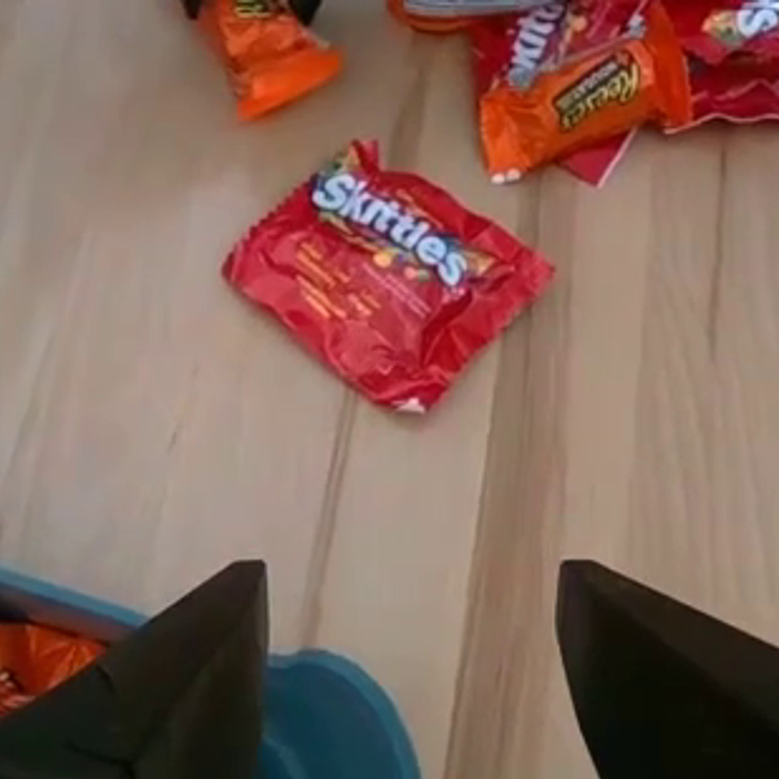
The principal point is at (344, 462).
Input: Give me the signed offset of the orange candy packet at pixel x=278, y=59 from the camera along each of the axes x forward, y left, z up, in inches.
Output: 11.1, 0.9, 5.5
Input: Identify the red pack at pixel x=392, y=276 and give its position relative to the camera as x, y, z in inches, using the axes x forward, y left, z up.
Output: 10.3, -0.6, 2.3
